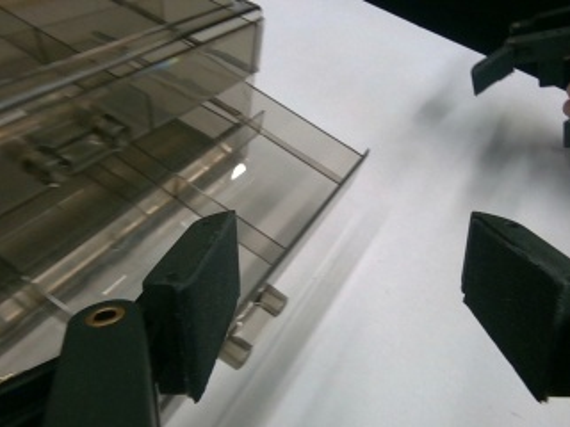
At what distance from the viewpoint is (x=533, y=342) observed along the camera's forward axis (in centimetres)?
7.0

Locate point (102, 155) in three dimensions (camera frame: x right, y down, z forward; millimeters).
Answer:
(-66, -21, 147)

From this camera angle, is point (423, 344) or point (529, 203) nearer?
point (423, 344)

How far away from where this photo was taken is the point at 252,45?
0.208 metres

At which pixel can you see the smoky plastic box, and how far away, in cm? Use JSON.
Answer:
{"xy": [50, 116], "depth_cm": 13.3}

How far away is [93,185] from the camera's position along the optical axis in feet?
0.569

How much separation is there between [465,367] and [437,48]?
1.317 feet

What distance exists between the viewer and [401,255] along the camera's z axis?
24.8cm

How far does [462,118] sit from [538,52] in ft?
0.321

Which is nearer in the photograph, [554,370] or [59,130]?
[554,370]

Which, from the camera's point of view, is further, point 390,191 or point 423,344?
point 390,191

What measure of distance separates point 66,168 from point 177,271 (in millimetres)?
85

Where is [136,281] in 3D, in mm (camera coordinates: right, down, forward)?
(-77, 36, 209)

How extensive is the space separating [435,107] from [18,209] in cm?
35.3

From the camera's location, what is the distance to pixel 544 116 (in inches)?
15.98

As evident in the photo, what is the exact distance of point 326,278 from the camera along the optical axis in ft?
0.749

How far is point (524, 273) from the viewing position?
72 mm

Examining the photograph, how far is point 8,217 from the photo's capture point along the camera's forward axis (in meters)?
0.143
